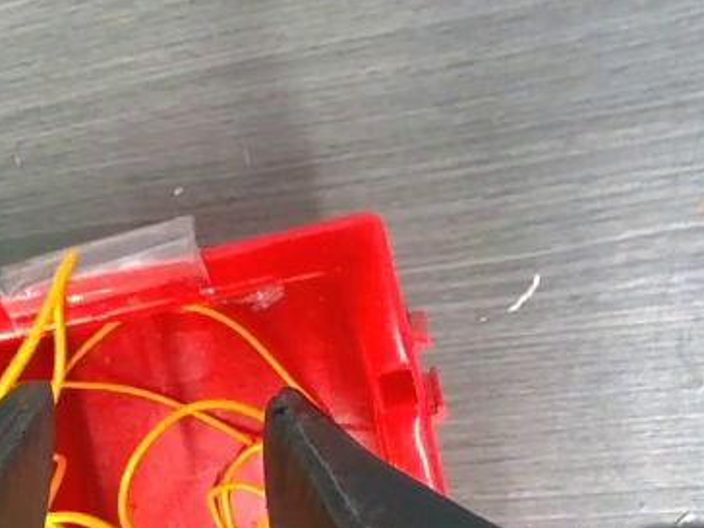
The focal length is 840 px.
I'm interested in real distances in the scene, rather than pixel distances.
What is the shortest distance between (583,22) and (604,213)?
0.164 feet

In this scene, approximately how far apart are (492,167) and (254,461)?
10.7cm

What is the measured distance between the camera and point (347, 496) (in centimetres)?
9.4

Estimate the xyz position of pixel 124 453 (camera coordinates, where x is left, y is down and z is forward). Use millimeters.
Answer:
(70, 59, 249)

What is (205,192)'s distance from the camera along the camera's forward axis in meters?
0.246

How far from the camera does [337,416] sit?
0.244 m

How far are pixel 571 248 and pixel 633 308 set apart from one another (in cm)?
2.2

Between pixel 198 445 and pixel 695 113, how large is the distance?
0.528ft

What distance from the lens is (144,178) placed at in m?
0.247

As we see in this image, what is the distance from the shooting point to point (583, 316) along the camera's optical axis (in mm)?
241

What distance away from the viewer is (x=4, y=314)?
170 millimetres

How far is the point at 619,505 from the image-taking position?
243mm

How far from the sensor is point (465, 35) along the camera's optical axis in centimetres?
23.9

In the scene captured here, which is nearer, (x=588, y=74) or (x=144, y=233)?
(x=144, y=233)

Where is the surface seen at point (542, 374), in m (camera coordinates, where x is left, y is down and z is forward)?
(-0.050, 0.030, 0.243)

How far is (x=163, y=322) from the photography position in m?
0.245

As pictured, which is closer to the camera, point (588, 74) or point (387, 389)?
point (387, 389)

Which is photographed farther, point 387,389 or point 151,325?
point 151,325

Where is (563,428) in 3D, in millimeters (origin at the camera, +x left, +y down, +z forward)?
(-56, 45, 243)

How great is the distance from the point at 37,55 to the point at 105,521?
147mm

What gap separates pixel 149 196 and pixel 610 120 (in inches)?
5.00
